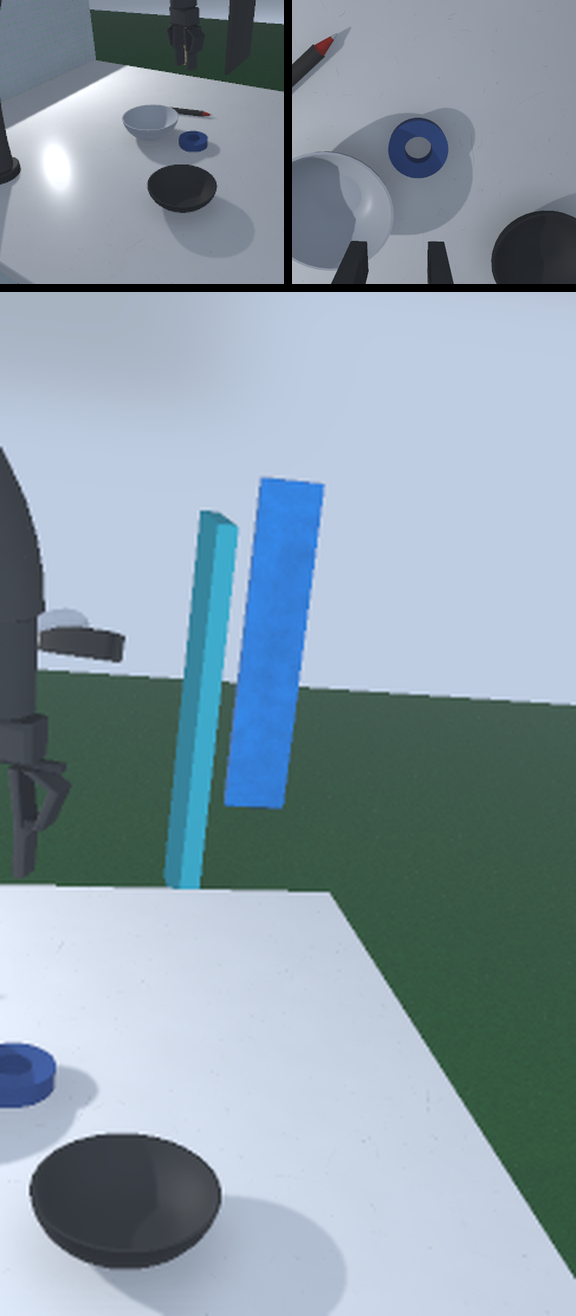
How far is the surface at 292,4 from me, looking through this camera?
Answer:
304 millimetres.
What's the distance between the bowl at 325,209 and the surface at 469,264?
Answer:
208 millimetres.
Which of the bowl at 325,209 and the surface at 304,8 is at the front, depth-wise?
Answer:
The surface at 304,8.
closer one? the surface at 379,255 / the surface at 438,68
Answer:
The surface at 438,68.
